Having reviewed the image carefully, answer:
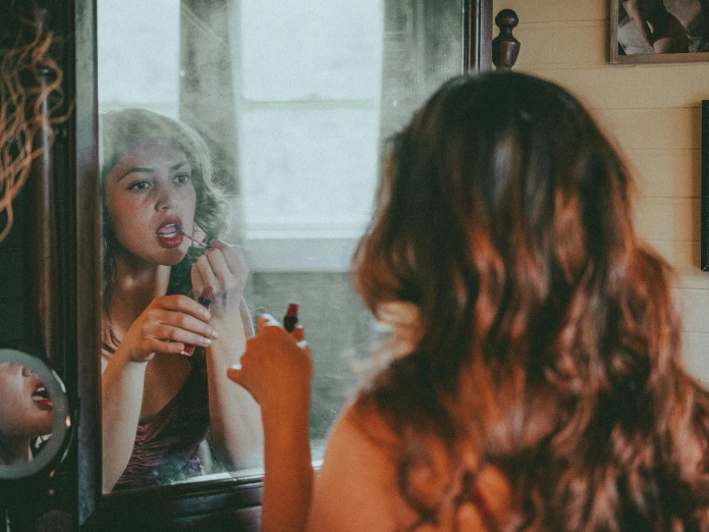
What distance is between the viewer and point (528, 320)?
0.62m

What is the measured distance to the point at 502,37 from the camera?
0.99 m

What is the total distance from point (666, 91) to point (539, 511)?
1.05m

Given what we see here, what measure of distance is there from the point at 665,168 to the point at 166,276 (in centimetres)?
106

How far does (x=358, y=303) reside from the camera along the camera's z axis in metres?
0.97

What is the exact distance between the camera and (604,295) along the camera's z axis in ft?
2.07

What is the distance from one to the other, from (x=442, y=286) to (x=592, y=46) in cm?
96

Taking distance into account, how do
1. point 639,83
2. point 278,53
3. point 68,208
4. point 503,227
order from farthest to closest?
point 639,83 > point 278,53 > point 68,208 > point 503,227

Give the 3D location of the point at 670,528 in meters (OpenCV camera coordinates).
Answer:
(0.34, 0.28, 0.68)

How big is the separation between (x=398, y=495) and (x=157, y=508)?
39 cm

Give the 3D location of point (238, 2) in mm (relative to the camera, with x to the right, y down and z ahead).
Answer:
(-160, -364, 880)

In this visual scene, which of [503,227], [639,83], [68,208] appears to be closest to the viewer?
[503,227]

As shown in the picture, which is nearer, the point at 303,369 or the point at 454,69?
the point at 303,369

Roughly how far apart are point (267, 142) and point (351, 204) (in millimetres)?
154

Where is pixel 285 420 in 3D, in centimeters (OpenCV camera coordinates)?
(-8, 18, 75)

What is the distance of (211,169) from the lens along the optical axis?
876mm

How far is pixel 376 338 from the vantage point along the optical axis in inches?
38.4

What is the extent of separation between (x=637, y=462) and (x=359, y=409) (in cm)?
29

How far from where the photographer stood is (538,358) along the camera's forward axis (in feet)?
2.06

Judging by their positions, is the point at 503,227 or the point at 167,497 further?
the point at 167,497

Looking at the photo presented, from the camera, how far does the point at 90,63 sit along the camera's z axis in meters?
0.77

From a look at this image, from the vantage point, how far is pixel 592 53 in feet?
4.43
